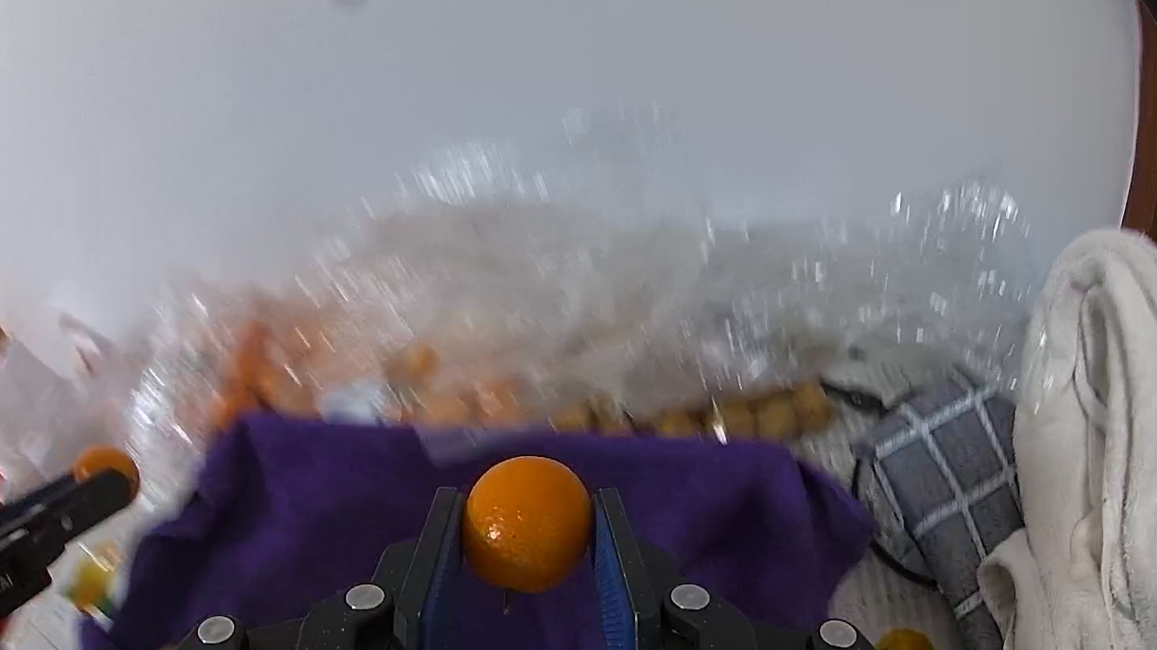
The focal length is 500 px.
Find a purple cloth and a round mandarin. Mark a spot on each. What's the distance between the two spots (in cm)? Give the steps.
Purple cloth: pixel (322, 555), depth ≈ 23.7 cm
Round mandarin: pixel (527, 523), depth ≈ 10.4 cm
Offset across the image ≈ 12.5 cm
Depth offset = 23.7 - 10.4 = 13.3 cm
Straight-line distance = √(offset across the image² + depth offset²) = √(12.5² + 13.3²) = 18.3 cm
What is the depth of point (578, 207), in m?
0.227
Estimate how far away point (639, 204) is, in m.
0.211
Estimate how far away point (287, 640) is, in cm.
7.0
